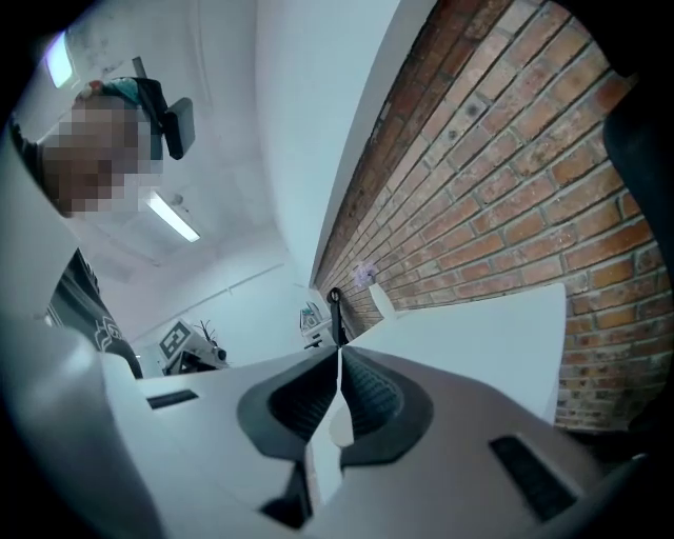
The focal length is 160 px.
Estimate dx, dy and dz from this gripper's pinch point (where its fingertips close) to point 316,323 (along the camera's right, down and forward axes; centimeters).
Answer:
(-33.6, 81.4, 229.5)

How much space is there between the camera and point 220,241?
3.02m

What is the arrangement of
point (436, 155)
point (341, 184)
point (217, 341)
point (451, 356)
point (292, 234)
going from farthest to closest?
point (217, 341)
point (292, 234)
point (341, 184)
point (436, 155)
point (451, 356)

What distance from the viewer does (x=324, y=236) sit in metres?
1.20

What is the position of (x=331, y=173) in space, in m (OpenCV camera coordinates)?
(-0.032, -0.421, 0.641)

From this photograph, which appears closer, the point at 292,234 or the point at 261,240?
the point at 292,234

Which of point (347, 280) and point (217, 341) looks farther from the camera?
point (217, 341)

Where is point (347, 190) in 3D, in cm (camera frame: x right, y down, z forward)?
(4.4, -40.4, 77.0)

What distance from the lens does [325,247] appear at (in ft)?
5.22

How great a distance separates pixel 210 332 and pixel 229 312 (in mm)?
569

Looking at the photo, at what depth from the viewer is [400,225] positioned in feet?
2.06

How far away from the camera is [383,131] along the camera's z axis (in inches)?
18.29

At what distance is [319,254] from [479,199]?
4.507ft

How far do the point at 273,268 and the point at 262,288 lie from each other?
18.14 inches

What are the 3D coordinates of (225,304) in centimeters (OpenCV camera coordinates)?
(-221.1, 71.6, 271.3)

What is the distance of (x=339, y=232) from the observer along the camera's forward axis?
1.17 meters

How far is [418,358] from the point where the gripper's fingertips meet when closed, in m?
0.41

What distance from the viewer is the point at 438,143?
34.0 cm

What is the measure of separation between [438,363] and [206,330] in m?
3.66

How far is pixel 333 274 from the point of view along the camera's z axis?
176.6 cm

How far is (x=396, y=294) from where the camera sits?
0.85 meters

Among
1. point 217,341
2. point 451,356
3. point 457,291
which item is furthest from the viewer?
point 217,341

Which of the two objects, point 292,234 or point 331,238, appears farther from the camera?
point 292,234

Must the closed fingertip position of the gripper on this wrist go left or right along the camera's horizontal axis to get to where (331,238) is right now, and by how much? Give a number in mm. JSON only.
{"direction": "left", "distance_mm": 55}

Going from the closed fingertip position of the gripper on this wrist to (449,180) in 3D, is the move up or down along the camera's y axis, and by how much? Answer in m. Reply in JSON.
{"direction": "up", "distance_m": 0.308}

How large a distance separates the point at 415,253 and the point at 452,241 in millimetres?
179

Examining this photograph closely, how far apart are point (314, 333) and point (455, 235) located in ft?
7.08
